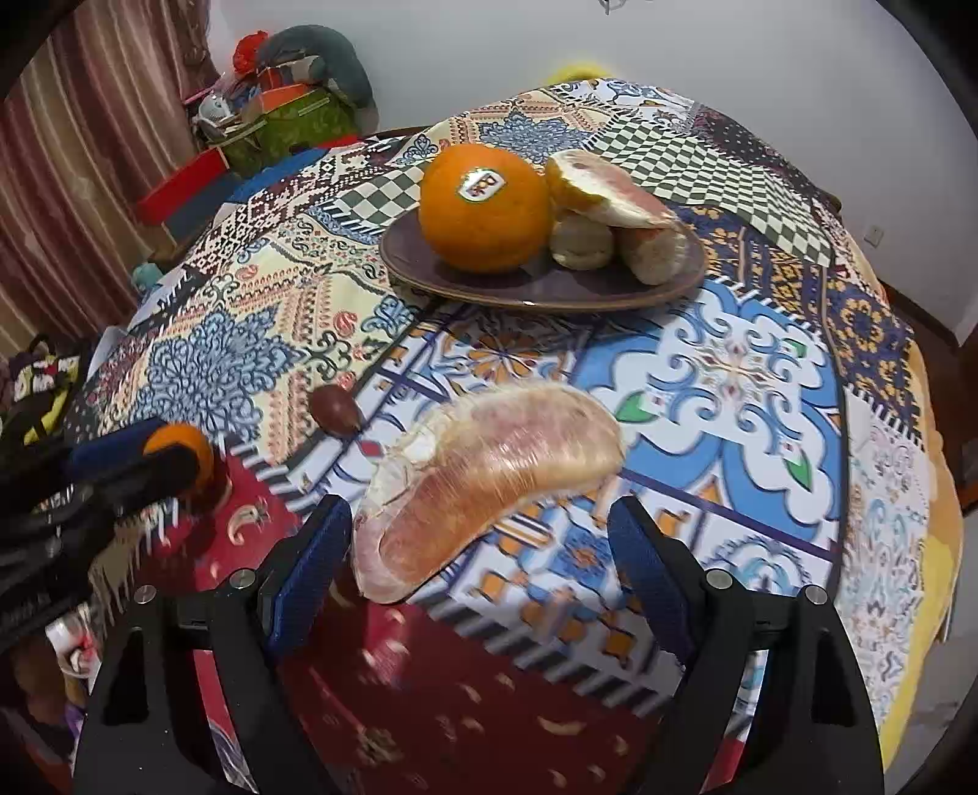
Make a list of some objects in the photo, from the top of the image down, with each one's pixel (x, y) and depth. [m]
green box: [316, 117], 1.083 m
green box: [242, 151], 1.062 m
peeled pomelo segment: [582, 181], 0.142 m
peeled pomelo segment: [578, 242], 0.176 m
peeled pomelo segment: [654, 256], 0.156 m
dark purple plate: [540, 284], 0.182 m
peeled pomelo segment: [471, 462], 0.120 m

